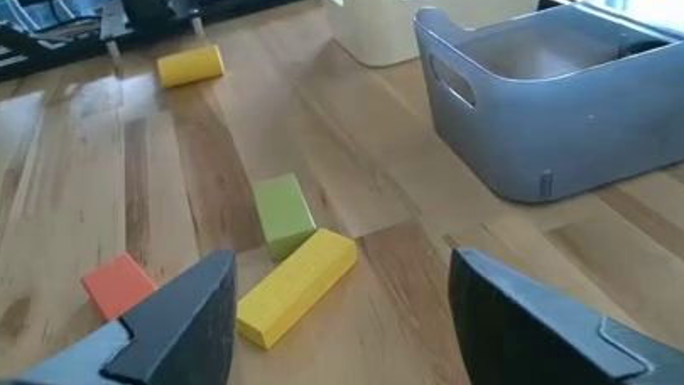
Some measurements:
Imagine looking back at the camera from the far side of the scene. Would the yellow block located at 308,274 be on your left or right compared to the red block located at 120,284? Format: JSON -> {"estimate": "left"}
Always grabbing the rightmost remaining item in view, which of the red block located at 120,284 or the yellow block located at 308,274 gets picked second? Format: JSON -> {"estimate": "the red block"}
